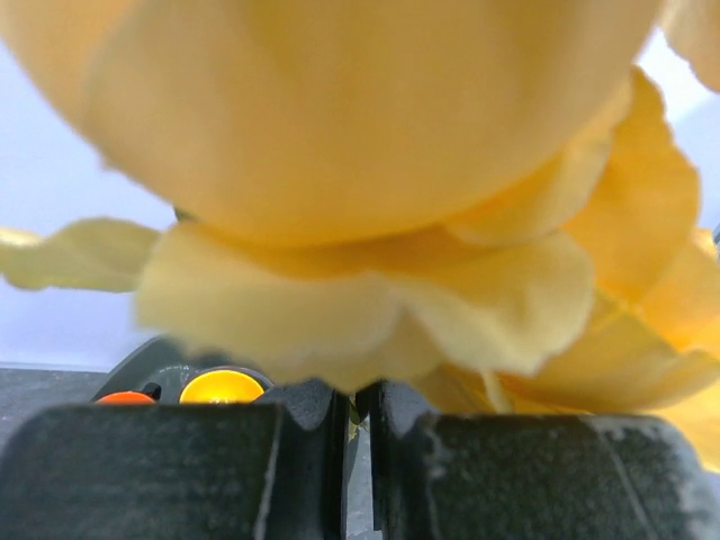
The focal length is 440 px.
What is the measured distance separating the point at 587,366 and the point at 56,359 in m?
0.78

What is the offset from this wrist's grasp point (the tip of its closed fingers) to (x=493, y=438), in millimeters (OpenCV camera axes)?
(11, -6, -117)

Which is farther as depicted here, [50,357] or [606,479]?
[50,357]

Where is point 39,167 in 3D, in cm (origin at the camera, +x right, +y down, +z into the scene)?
(-38.0, -12.2, 50.8)

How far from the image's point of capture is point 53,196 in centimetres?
53.0

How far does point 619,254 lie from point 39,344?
0.79m

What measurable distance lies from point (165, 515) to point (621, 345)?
0.234 feet

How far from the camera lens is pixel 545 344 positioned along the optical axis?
0.07 m

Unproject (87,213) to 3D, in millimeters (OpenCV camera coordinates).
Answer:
(-352, -74, 550)

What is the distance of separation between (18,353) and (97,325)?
124mm

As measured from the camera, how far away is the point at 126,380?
0.61m

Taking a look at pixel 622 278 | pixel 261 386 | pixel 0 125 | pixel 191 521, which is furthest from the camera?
pixel 261 386

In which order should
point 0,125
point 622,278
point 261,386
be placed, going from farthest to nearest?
point 261,386 → point 0,125 → point 622,278

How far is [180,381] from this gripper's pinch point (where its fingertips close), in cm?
60.1

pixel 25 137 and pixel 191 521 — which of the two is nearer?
pixel 191 521

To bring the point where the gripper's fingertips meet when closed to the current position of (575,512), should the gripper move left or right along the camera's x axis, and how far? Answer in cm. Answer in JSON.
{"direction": "right", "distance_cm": 1.6}

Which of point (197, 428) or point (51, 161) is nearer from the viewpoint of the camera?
point (197, 428)

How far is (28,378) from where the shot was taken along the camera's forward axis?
0.62 meters

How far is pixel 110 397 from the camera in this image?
537 mm

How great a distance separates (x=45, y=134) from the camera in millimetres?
489

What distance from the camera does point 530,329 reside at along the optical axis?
70 mm

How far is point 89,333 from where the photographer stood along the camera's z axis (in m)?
0.65

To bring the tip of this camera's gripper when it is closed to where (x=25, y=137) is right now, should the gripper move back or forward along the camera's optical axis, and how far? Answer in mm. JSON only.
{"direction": "forward", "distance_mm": 338}

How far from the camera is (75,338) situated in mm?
652

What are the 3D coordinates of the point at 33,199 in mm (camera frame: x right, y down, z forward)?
(-403, -87, 527)
